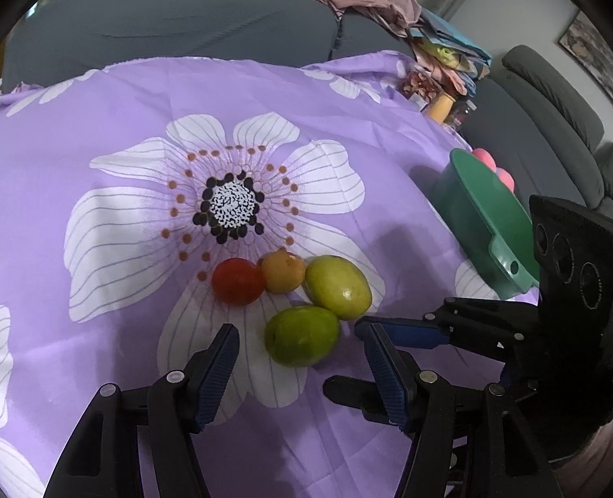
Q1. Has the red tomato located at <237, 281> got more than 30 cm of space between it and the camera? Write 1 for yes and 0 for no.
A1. 0

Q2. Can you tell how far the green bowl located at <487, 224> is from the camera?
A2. 17.8 cm

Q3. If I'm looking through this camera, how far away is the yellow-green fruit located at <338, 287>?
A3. 13.9 cm

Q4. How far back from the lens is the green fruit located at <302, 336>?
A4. 11.6 cm

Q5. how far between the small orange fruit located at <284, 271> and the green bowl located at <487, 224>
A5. 18.0 cm

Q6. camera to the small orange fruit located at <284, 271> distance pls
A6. 14.1 cm

